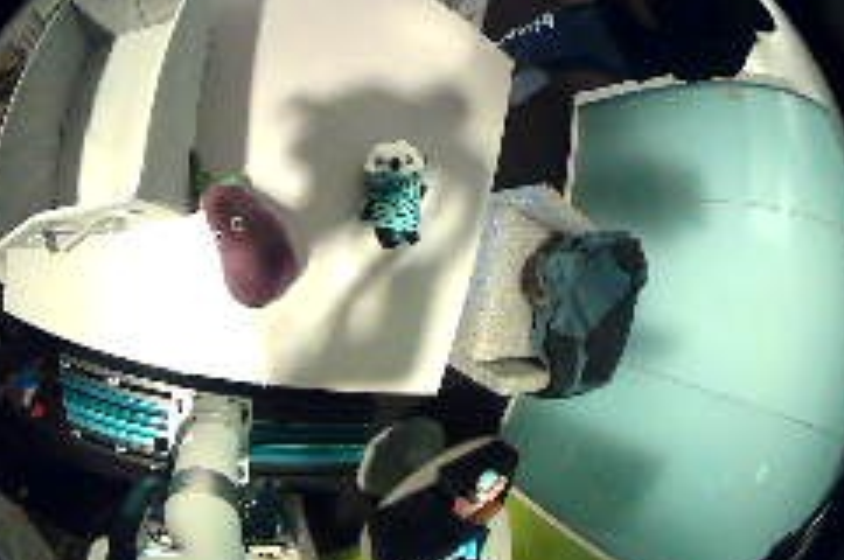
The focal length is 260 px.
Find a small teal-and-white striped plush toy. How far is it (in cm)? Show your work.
Pixel: (397, 190)
Endpoints: (391, 247), (399, 142)
Apparent size = √((399 - 391)² + (247 - 142)²) = 105 px
True size ≈ 14.4 cm
Depth = focal length · true size / apparent size = 260 · 14.4 / 105 = 35.7 cm
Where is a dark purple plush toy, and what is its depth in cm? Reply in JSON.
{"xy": [253, 243], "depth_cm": 24.0}
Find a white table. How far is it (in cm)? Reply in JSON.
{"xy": [383, 316], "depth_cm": 41.7}
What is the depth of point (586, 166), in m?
1.794
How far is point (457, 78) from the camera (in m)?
0.407
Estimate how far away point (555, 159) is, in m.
1.825
